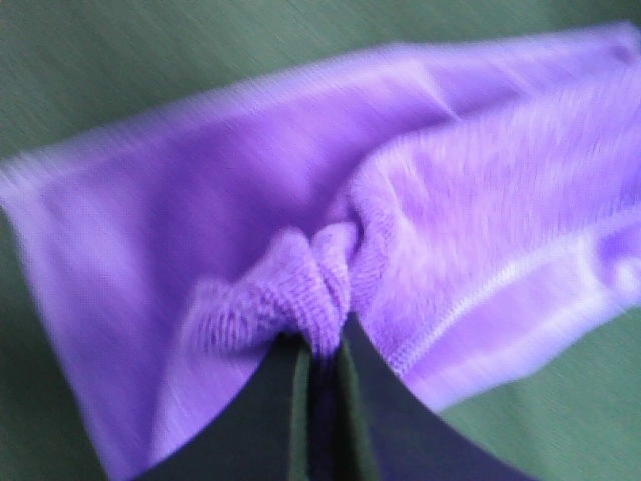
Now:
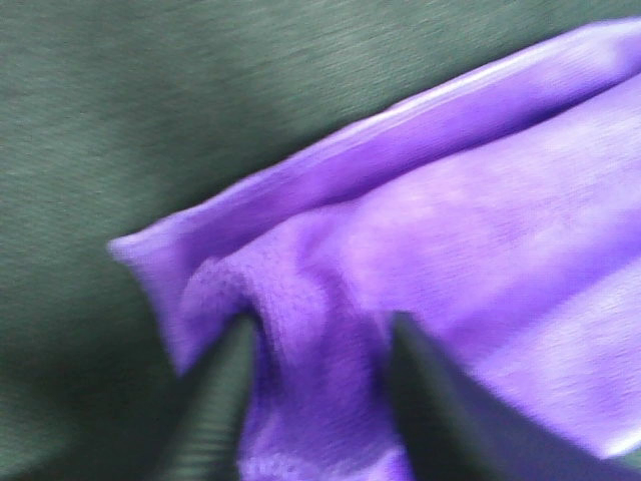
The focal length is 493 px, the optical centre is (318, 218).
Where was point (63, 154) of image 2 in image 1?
out of view
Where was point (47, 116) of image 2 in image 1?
out of view
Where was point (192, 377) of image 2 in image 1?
on the gripper
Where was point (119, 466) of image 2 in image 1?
on the gripper
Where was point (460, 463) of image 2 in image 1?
on the gripper
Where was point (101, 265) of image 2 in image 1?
out of view
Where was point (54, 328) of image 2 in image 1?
out of view
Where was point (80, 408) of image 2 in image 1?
out of view
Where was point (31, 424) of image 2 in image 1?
out of view
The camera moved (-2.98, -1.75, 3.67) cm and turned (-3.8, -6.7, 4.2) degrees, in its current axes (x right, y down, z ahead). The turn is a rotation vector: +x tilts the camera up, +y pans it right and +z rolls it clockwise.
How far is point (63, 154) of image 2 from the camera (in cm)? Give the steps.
In image 1: out of view, so can't triangulate
Depth ≈ 14.6 cm
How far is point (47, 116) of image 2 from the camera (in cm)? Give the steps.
In image 1: out of view, so can't triangulate
Depth ≈ 14.6 cm
